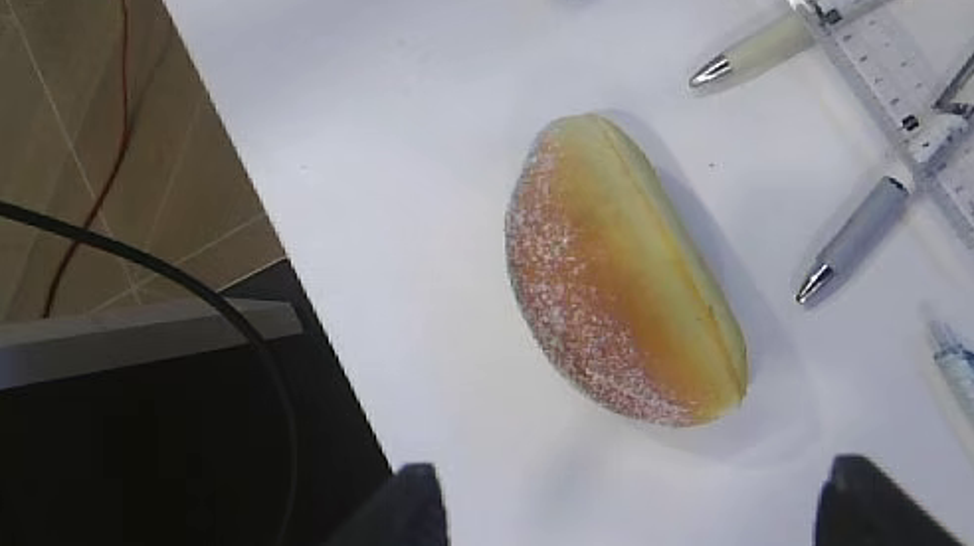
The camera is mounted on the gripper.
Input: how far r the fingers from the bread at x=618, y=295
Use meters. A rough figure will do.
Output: 0.18 meters.
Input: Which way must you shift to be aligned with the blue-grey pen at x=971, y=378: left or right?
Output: Right.
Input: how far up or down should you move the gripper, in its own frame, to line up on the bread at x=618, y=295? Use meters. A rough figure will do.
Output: Down: 0.05 meters.
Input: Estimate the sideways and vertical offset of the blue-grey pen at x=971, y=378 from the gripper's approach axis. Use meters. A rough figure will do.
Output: Right: 0.12 meters; down: 0.10 meters.
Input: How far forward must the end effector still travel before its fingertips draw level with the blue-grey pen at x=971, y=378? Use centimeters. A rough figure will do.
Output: 19 centimeters.
